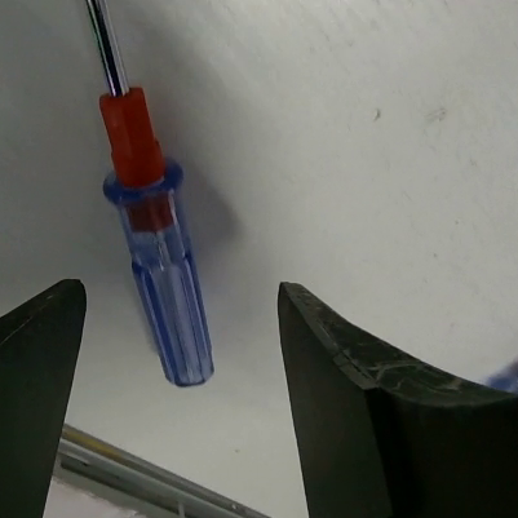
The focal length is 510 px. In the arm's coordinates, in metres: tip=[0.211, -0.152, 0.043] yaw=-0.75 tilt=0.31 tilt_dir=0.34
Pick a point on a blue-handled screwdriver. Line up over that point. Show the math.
Blue-handled screwdriver: at (142, 186)
Spot straight below the gripper: (171, 250)
Offset right in the picture ~ -0.008 m
Offset up in the picture ~ 0.025 m
Picture right, in the arm's axes = (cos(yaw), sin(yaw)) = (cos(-0.75), sin(-0.75)) = (0.732, -0.682)
Picture up, in the arm's axes = (-sin(yaw), cos(yaw)) = (0.682, 0.732)
Move = offset right * picture right + offset up * picture up = -0.008 * (0.732, -0.682) + 0.025 * (0.682, 0.732) = (0.011, 0.024) m
New position = tip + move = (0.211, -0.152) + (0.011, 0.024) = (0.222, -0.128) m
Length of the move = sqrt(0.011**2 + 0.024**2) = 0.026 m
Lined up already (within 0.02 m)? 0.026 >= 0.02, so no
